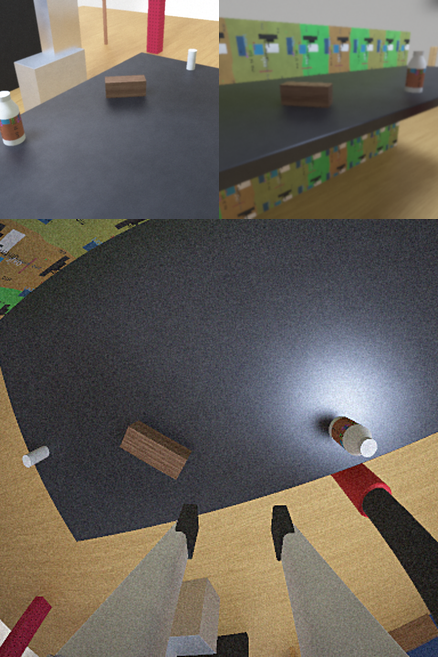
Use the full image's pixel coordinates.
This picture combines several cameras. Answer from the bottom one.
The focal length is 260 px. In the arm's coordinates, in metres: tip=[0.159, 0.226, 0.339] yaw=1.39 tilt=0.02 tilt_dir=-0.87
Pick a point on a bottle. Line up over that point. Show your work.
Bottle: pixel (352, 437)
Going straight down, the gripper lands at: (238, 412)
Error right in the image ≈ 0.186 m
Error up in the image ≈ -0.017 m
Image right, in the arm's axes = (cos(yaw), sin(yaw)) = (cos(1.39), sin(1.39)) = (0.180, 0.984)
Image up, in the arm's axes = (-sin(yaw), cos(yaw)) = (-0.984, 0.180)
Move = error right × image right + error up × image up = 0.186 × (0.180, 0.984) + (-0.017) × (-0.984, 0.180) = (0.050, 0.180) m
Goal = tip + move = (0.159, 0.226) + (0.050, 0.180) = (0.209, 0.406) m
Length of the move = √(0.050² + 0.180²) = 0.187 m
Already lined up (within 0.02 m)? 0.187 ≥ 0.02, so no
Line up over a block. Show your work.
Block: pixel (155, 448)
Going straight down, the gripper lands at: (238, 412)
Error right in the image ≈ -0.148 m
Error up in the image ≈ -0.058 m
Image right, in the arm's axes = (cos(yaw), sin(yaw)) = (cos(1.39), sin(1.39)) = (0.180, 0.984)
Image up, in the arm's axes = (-sin(yaw), cos(yaw)) = (-0.984, 0.180)
Move = error right × image right + error up × image up = -0.148 × (0.180, 0.984) + (-0.058) × (-0.984, 0.180) = (0.030, -0.156) m
Goal = tip + move = (0.159, 0.226) + (0.030, -0.156) = (0.189, 0.070) m
Length of the move = √(0.030² + (-0.156)²) = 0.159 m
Already lined up (within 0.02 m)? 0.159 ≥ 0.02, so no
